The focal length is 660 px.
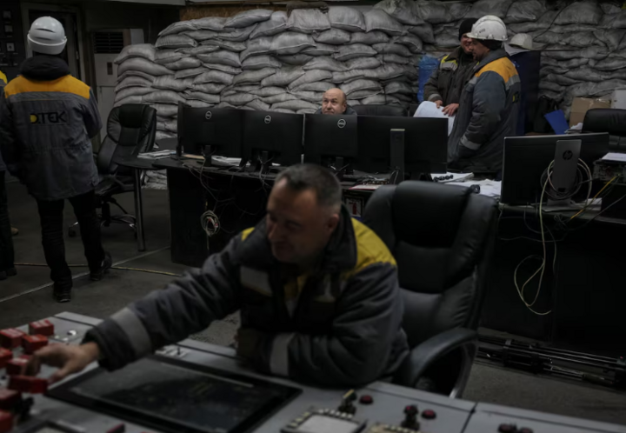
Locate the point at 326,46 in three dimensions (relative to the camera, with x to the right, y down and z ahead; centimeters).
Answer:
(13, -162, 628)

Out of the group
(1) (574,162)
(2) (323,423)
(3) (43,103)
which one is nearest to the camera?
(2) (323,423)

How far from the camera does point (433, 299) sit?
2072 mm

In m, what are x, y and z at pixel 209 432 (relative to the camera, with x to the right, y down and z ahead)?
(-0.20, 0.42, 1.28)

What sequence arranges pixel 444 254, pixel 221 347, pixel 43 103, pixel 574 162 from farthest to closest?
pixel 43 103, pixel 574 162, pixel 444 254, pixel 221 347

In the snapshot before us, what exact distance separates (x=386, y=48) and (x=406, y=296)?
14.6ft

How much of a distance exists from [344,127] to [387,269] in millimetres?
2242

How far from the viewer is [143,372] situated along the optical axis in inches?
61.2

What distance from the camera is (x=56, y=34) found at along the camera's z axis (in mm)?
3799

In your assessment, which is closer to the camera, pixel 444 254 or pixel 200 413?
pixel 200 413

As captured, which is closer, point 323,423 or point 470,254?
point 323,423

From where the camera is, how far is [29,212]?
630cm

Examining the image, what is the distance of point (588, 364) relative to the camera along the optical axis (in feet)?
9.99

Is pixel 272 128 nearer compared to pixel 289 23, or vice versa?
pixel 272 128

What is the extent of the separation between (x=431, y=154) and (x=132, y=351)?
241 centimetres

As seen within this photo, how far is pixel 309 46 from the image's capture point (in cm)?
627

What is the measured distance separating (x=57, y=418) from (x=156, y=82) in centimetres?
607

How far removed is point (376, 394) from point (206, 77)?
5740 millimetres

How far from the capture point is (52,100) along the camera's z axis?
12.5 ft

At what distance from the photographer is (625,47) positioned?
5410 millimetres

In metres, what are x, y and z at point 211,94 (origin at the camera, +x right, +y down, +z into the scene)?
(-1.06, -1.27, 6.88)

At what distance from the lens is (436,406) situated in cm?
141

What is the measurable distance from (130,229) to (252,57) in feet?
7.01
